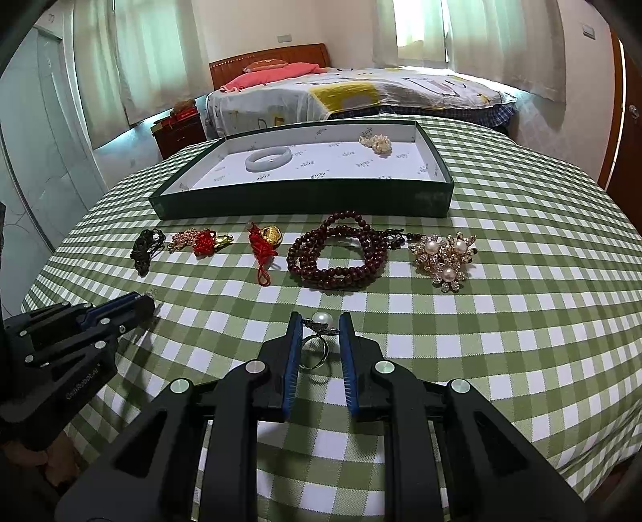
Is the spot at (508, 174) nearer to the camera than the spot at (442, 376), or the other way round? Answer in a sentence. Answer: Of the spot at (442, 376) and the spot at (508, 174), nearest the camera position is the spot at (442, 376).
In terms of distance to the camera, which is greater: the spot at (257, 325) or the spot at (340, 441)? Answer in a sentence. Answer: Of the spot at (257, 325) and the spot at (340, 441), the camera is farther from the spot at (257, 325).
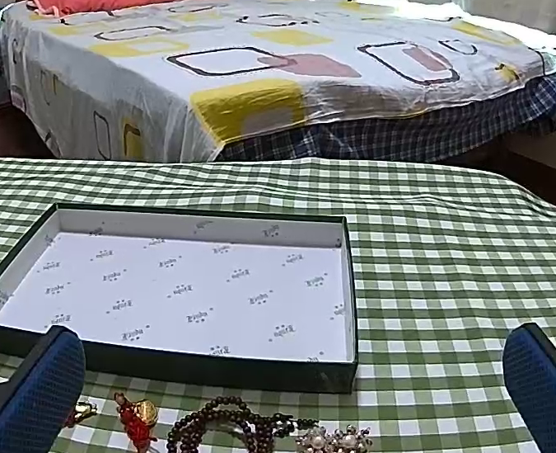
Is the spot at (342, 51) nearer to the camera than the spot at (338, 371), or the other way round? Answer in a sentence. Answer: Of the spot at (338, 371) and the spot at (342, 51), nearest the camera position is the spot at (338, 371).
In terms of distance to the camera, which is greater: the spot at (151, 431) or the spot at (536, 379)? Answer in a sentence. Answer: Of the spot at (151, 431) and the spot at (536, 379), the camera is farther from the spot at (151, 431).
